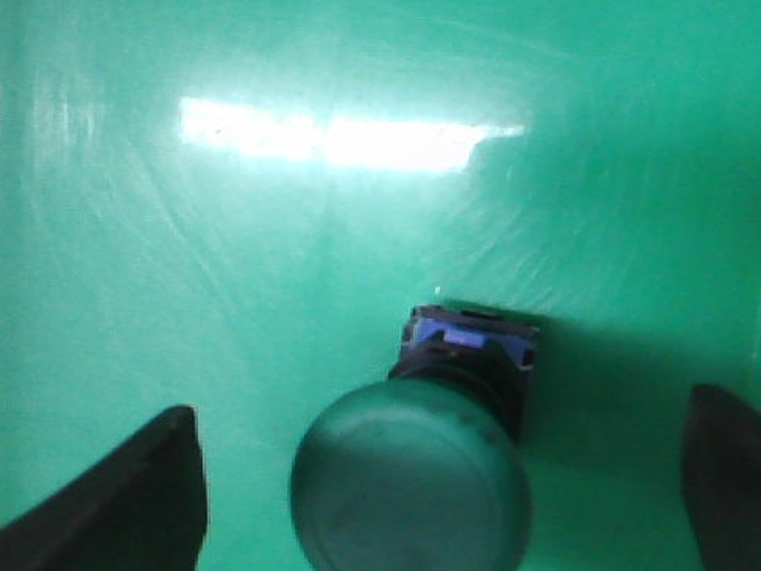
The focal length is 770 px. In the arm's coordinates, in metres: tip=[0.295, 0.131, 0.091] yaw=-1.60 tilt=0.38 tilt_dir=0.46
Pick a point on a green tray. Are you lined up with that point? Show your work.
Green tray: at (261, 122)
Where the gripper would land: (457, 449)
Error right in the picture ≈ -0.064 m
Error up in the picture ≈ 0.063 m
Picture right, in the arm's axes = (cos(yaw), sin(yaw)) = (cos(-1.60), sin(-1.60)) = (-0.029, -1.000)
Picture up, in the arm's axes = (-sin(yaw), cos(yaw)) = (1.000, -0.029)
Move = error right × picture right + error up × picture up = -0.064 × (-0.029, -1.000) + 0.063 × (1.000, -0.029) = (0.065, 0.062) m
Goal = tip + move = (0.295, 0.131) + (0.065, 0.062) = (0.360, 0.193) m
Length of the move = √(0.065² + 0.062²) = 0.090 m
Lined up (within 0.02 m)? 0.090 ≥ 0.02, so no
